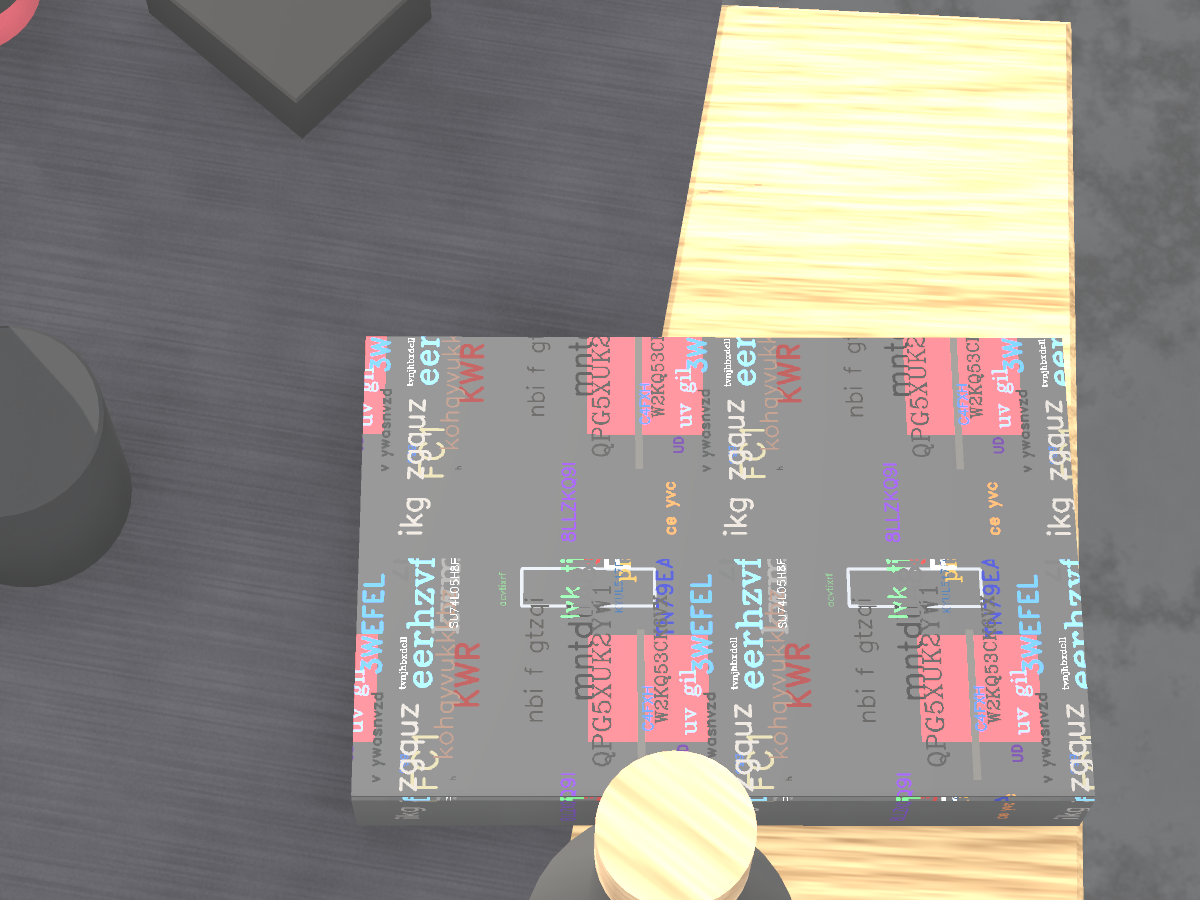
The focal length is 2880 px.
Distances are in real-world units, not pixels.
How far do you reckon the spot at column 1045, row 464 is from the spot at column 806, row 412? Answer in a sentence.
The segment joining the spot at column 1045, row 464 and the spot at column 806, row 412 has a length of 6.6cm.
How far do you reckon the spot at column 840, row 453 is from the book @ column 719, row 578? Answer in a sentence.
The segment joining the spot at column 840, row 453 and the book @ column 719, row 578 has a length of 5.0cm.
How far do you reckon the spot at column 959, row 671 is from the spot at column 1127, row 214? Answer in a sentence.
The segment joining the spot at column 959, row 671 and the spot at column 1127, row 214 has a length of 94.7cm.
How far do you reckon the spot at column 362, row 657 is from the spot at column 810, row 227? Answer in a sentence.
The segment joining the spot at column 362, row 657 and the spot at column 810, row 227 has a length of 19.0cm.
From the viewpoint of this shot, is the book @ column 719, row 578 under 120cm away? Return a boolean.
True
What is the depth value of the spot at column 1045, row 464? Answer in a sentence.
The depth at the spot at column 1045, row 464 is 78.3cm.
